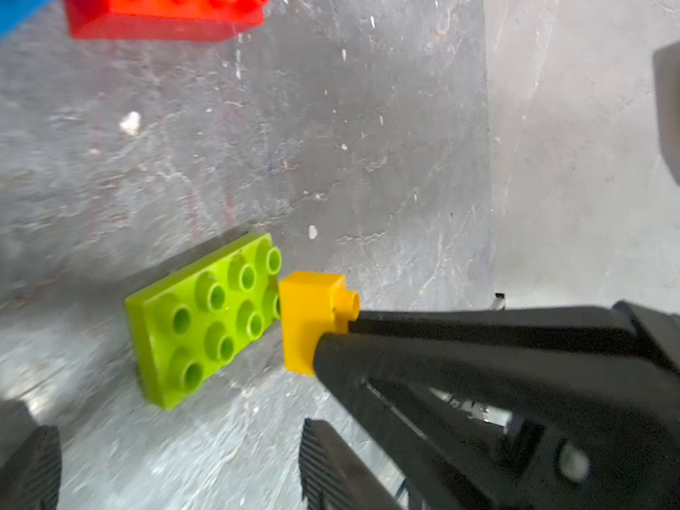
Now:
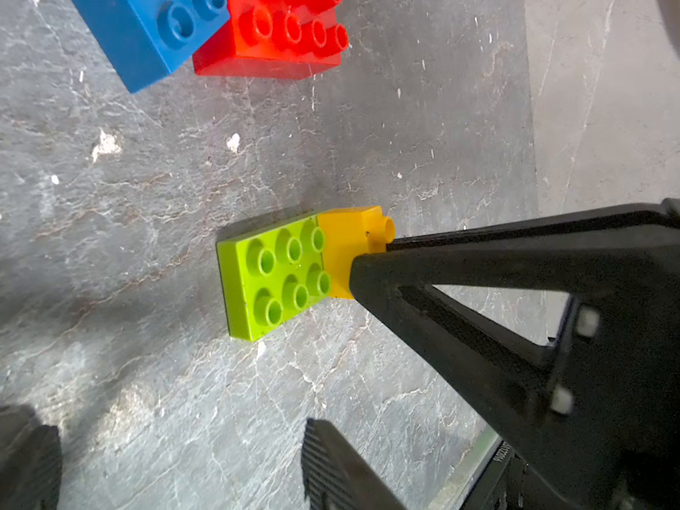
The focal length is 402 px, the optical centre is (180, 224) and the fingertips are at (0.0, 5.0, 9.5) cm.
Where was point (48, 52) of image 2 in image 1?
out of view
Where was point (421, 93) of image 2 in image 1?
[370, 54]
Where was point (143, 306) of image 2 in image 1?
[5, 339]
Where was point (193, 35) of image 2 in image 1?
out of view
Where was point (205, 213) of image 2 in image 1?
[92, 214]
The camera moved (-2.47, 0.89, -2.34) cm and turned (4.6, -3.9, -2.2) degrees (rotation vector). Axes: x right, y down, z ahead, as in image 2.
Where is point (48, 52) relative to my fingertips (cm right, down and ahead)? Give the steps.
Same point in image 1: out of view, so can't triangulate
Depth: about 10.1 cm
Right of the camera: about -3.3 cm
Down from the camera: about -4.0 cm
From the fingertips = (right, down, depth) - fingertips = (-3.3, -4.0, 10.1) - (0.0, 5.0, 9.5) = (-3.3, -9.0, 0.6) cm
Between the fingers? no
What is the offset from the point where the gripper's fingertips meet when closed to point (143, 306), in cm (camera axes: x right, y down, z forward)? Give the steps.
Same point in image 1: (5, 339)
Lens distortion: small
With the camera's turn undone = (5, 339) rotated by (-4.6, 3.9, 2.2) degrees = (28, 365)
Shift in x = 28 - 143 = -115 px
Pixels from centre = 28 - 180 = -152 px
Depth = (focal length * move right - pixels from centre * move ahead) / shift = (402 * (-2.47) - (-152) * (-2.34)) / (-115) = (-992.94 - 355.68) / (-115) = -1348.62 / (-115) = 11.7 cm
Right of the camera: about -1.1 cm
Down from the camera: about 2.2 cm
From the fingertips = (right, down, depth) - fingertips = (-1.1, 2.2, 11.7) - (0.0, 5.0, 9.5) = (-1.1, -2.8, 2.2) cm
Between the fingers? no
